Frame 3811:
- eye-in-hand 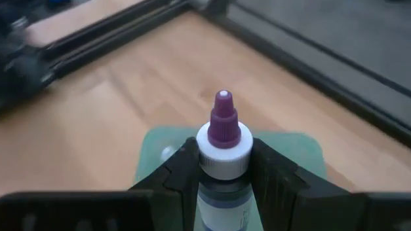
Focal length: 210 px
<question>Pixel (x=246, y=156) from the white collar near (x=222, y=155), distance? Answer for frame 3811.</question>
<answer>about 11 millimetres</answer>
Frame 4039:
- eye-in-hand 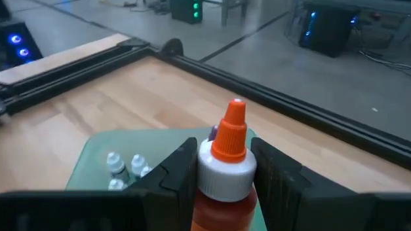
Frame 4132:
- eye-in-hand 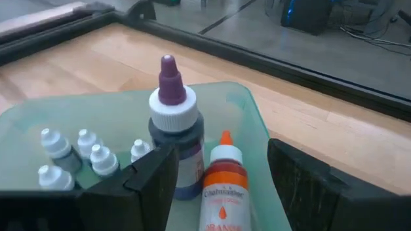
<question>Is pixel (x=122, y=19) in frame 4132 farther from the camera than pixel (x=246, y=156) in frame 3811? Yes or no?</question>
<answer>yes</answer>
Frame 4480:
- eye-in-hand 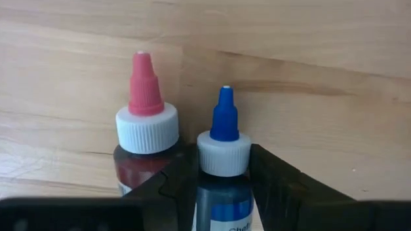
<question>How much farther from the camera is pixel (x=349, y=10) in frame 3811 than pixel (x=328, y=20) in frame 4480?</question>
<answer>1917 millimetres</answer>
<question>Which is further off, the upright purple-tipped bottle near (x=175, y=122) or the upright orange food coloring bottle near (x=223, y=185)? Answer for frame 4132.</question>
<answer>the upright orange food coloring bottle</answer>
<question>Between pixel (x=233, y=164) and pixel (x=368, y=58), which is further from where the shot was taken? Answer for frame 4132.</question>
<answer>pixel (x=368, y=58)</answer>
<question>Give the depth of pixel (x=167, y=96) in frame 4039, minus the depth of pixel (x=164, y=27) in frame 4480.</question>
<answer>307 millimetres</answer>
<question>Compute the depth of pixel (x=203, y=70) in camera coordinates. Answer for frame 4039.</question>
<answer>about 446 millimetres</answer>
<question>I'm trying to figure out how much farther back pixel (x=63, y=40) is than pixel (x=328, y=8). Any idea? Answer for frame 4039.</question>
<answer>about 406 millimetres</answer>
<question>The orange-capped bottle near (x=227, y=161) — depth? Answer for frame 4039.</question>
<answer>about 87 millimetres</answer>
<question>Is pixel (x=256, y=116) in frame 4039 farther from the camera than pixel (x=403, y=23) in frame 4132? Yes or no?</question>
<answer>no</answer>
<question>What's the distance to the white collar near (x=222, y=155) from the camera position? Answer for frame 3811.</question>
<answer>about 89 millimetres</answer>
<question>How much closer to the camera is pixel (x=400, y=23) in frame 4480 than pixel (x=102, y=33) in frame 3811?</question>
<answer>309 millimetres</answer>
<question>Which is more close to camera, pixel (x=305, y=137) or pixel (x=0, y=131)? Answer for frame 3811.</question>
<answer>pixel (x=305, y=137)</answer>
